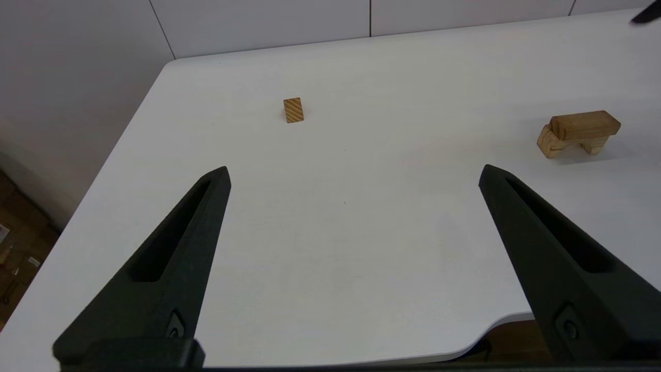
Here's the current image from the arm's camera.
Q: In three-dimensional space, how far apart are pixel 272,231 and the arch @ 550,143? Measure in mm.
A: 334 millimeters
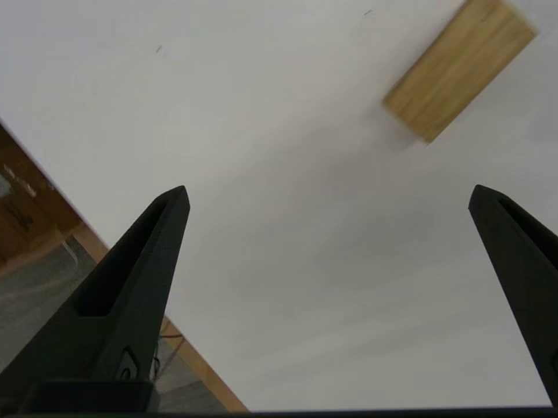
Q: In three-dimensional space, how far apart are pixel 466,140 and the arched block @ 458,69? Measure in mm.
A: 52 millimeters
